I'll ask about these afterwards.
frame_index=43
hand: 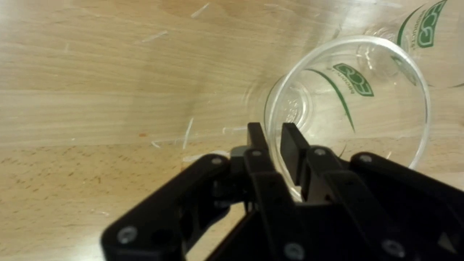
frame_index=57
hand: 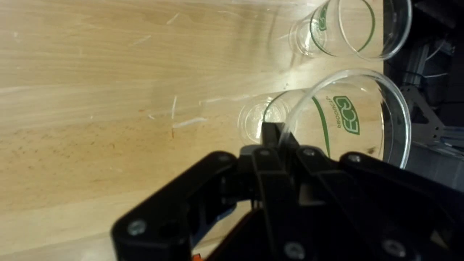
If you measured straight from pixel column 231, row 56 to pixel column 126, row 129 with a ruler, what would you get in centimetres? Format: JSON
{"result_cm": 15.4}
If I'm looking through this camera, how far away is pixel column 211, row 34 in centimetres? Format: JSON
{"result_cm": 32.2}
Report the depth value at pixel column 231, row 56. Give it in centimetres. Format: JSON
{"result_cm": 33.4}
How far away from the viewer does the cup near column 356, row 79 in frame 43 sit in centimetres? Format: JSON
{"result_cm": 26.0}
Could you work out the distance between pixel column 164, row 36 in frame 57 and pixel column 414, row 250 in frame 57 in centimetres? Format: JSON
{"result_cm": 30.2}
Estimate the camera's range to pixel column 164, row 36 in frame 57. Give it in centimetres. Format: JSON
{"result_cm": 30.4}
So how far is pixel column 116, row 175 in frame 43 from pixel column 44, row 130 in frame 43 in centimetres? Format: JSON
{"result_cm": 6.3}
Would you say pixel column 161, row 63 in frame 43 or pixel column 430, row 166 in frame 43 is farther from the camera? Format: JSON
{"result": "pixel column 430, row 166 in frame 43"}
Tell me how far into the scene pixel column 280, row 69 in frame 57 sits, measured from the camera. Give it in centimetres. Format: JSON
{"result_cm": 35.9}
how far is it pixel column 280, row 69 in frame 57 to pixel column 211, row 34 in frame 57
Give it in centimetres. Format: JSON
{"result_cm": 10.3}
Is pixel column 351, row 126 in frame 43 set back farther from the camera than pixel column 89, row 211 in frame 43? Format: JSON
{"result": true}
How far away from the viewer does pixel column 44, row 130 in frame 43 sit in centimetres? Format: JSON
{"result_cm": 20.3}
